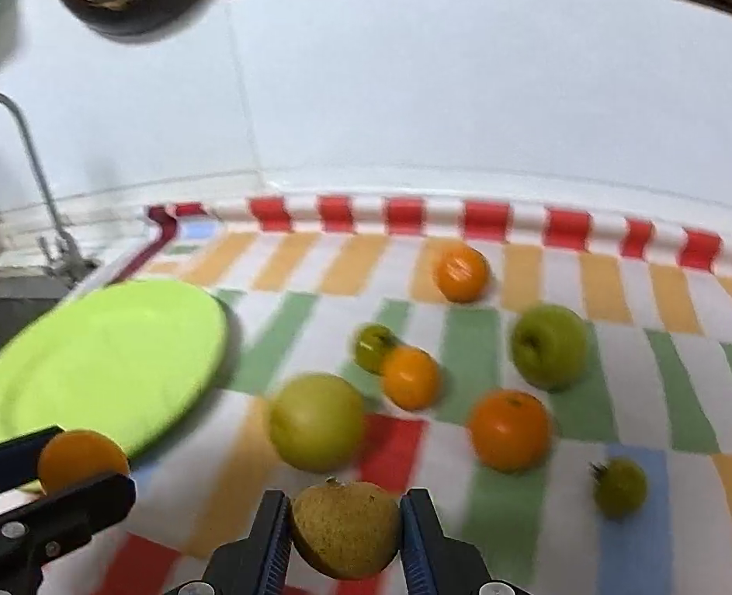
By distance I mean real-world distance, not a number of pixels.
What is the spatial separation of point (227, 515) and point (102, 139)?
48.3 cm

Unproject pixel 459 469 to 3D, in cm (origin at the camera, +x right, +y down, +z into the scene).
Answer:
(4.8, 8.5, 22.6)

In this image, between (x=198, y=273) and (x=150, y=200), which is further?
(x=150, y=200)

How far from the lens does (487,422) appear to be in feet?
0.713

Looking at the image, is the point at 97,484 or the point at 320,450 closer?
the point at 97,484

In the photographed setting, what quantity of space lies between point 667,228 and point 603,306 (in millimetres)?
119

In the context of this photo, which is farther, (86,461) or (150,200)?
(150,200)

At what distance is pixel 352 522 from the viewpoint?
0.324 feet

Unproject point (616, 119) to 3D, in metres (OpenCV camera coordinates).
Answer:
(0.216, -0.163, 0.357)

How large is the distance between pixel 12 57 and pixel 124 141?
0.233 metres

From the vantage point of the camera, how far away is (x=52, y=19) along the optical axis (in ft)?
1.338

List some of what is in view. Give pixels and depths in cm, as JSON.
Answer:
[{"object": "small green fruit", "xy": [619, 485], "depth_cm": 18.5}, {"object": "plate", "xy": [104, 369], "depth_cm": 31.3}, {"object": "brownish-yellow pear", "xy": [345, 527], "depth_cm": 9.8}]

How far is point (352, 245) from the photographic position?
17.51 inches

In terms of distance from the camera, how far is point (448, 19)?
0.352 m

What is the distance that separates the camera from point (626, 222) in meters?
0.379

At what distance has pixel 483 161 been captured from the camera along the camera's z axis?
0.417 metres

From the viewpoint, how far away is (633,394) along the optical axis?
257 mm

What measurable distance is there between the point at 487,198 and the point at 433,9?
0.176 metres
